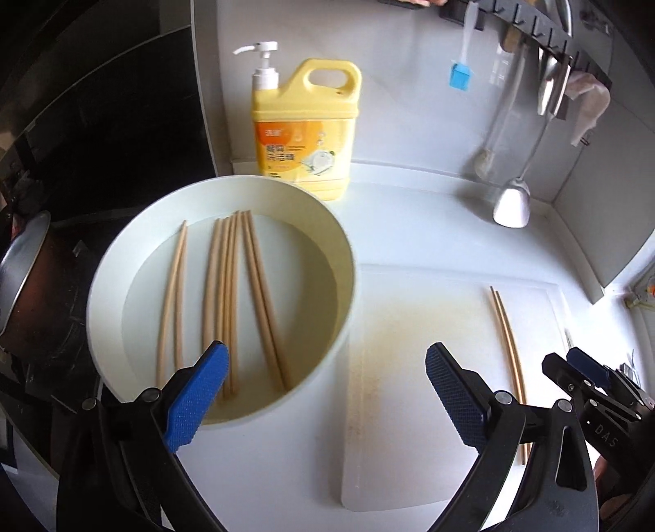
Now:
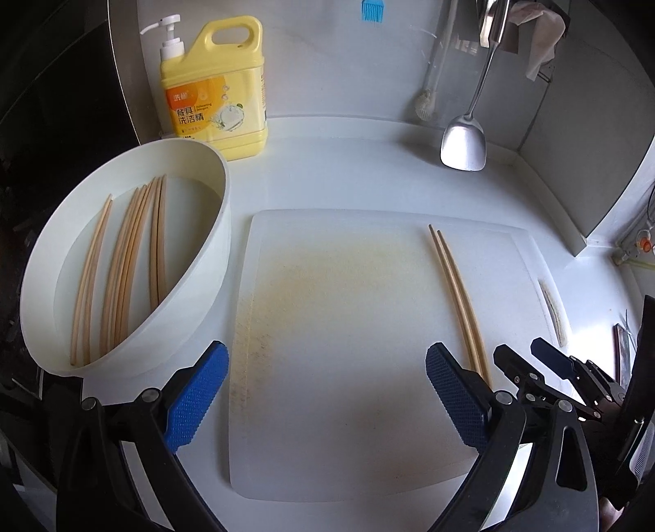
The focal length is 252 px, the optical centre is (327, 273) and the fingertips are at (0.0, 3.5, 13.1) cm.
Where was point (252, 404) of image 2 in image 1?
[366, 437]
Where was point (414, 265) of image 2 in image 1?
[480, 319]
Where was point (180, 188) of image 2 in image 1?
[269, 227]
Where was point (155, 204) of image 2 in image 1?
[246, 239]
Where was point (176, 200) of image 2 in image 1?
[268, 239]
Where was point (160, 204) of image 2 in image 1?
[253, 241]
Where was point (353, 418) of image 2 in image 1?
[438, 442]
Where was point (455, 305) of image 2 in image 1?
[507, 351]
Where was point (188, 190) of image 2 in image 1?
[279, 231]
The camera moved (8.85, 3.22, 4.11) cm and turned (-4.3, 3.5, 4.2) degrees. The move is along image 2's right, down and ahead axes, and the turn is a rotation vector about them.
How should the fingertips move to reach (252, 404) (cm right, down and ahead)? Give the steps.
In image 1: (366, 437)
Lens distortion: too large to triangulate
Estimated depth: about 16.2 cm
Right of the camera: about -5.6 cm
Down from the camera: about 9.7 cm
Offset = (right, down, depth) - fingertips = (-5.6, 9.7, 16.2) - (0.0, 3.5, 13.1) = (-5.6, 6.2, 3.1) cm
If I closed now, would that point be between the fingertips? no
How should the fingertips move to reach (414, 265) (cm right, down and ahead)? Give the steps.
In image 1: (480, 319)
Lens distortion: too large to triangulate
Estimated depth: about 23.7 cm
Right of the camera: about 8.5 cm
Down from the camera: about -0.8 cm
Offset = (right, down, depth) - fingertips = (8.5, -0.8, 23.7) - (0.0, 3.5, 13.1) = (8.5, -4.3, 10.6) cm
If I closed now, would that point be between the fingertips? no
